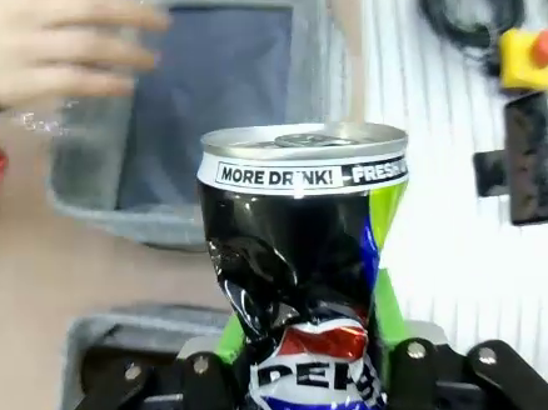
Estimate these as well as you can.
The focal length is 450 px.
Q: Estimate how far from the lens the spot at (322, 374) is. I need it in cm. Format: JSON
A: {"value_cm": 11.2}
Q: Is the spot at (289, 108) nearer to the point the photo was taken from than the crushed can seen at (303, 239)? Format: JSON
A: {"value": false}
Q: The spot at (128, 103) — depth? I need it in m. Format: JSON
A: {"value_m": 0.442}
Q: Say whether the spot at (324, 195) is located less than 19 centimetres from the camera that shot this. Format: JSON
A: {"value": true}
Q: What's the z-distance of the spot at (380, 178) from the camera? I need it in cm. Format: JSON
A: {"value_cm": 10.6}
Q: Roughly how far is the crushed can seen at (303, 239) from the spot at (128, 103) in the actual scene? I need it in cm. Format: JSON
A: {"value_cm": 38.7}
